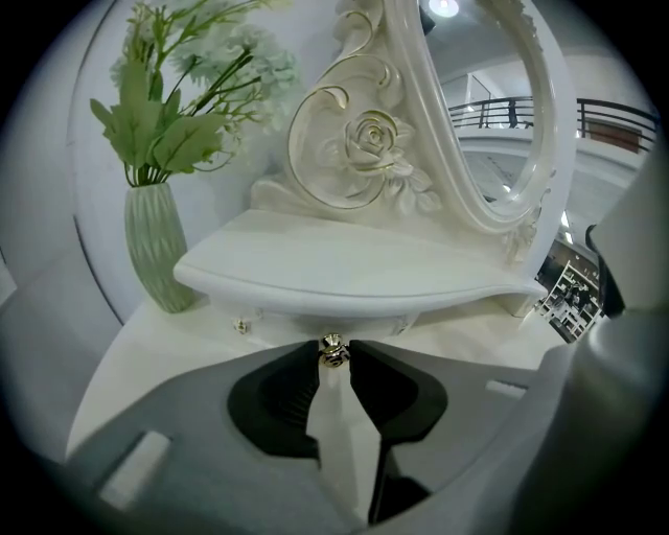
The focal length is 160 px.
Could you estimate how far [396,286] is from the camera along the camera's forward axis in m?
0.09

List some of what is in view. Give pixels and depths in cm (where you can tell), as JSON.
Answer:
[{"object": "ribbed green vase", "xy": [157, 246]}, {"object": "small brass knob", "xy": [332, 353], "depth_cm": 9.5}]

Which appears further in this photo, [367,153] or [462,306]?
[462,306]

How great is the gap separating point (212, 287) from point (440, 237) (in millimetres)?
295

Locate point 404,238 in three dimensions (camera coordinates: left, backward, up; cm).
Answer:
(-9.2, -19.9, 3.6)

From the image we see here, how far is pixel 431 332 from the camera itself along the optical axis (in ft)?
0.62

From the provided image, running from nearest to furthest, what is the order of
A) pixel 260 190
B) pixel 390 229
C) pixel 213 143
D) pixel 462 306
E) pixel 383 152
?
pixel 213 143, pixel 383 152, pixel 260 190, pixel 390 229, pixel 462 306

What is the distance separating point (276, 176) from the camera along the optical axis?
15.2cm

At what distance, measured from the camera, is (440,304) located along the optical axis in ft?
0.32

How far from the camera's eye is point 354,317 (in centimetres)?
7.9

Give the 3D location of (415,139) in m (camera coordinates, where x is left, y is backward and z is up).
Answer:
(-0.098, -0.149, 0.154)

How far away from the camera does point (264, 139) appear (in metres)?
0.13

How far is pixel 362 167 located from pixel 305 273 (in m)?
0.13

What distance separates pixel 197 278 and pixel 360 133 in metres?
0.18

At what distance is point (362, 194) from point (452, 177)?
0.13m

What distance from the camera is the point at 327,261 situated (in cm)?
10.1

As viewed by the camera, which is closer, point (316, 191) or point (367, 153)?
point (367, 153)

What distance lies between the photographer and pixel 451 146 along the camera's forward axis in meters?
0.14
